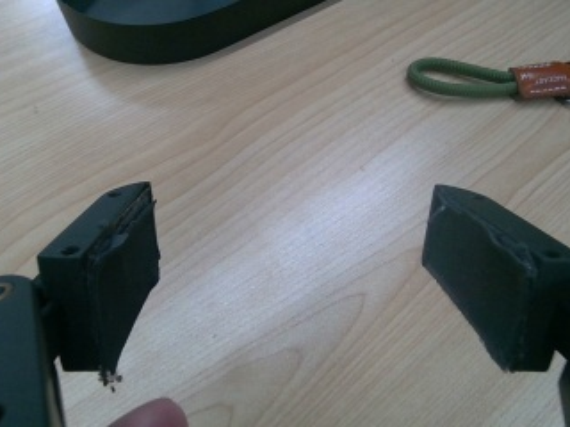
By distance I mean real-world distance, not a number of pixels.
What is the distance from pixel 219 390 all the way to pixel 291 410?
0.030 meters

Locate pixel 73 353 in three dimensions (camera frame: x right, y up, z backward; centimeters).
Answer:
(-4.2, -2.8, -7.4)

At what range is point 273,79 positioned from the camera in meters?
0.250

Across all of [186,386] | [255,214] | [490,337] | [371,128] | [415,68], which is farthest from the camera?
[415,68]

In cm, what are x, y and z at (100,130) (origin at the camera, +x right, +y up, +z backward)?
(-11.0, 4.9, -22.3)

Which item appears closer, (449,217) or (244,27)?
(449,217)

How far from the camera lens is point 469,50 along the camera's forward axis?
0.893ft

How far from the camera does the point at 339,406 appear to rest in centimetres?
15.7

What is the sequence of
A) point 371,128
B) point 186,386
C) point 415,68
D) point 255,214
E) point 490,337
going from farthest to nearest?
point 415,68, point 371,128, point 255,214, point 186,386, point 490,337

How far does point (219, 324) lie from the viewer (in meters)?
0.171

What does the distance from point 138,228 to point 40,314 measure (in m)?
0.031

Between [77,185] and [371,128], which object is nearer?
[77,185]

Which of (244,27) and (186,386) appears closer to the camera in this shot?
(186,386)

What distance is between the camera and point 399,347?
0.557 ft

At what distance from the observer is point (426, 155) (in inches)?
8.82

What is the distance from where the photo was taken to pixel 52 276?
7.0 cm

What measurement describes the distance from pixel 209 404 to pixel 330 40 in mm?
240

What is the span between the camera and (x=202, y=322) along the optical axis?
171 mm

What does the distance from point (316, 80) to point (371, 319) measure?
0.508 feet

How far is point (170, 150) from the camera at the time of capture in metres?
0.218

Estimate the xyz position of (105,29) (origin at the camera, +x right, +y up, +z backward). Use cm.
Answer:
(-11.2, 11.5, -23.3)

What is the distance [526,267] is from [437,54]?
0.235 m

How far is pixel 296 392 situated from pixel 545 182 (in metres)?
0.176
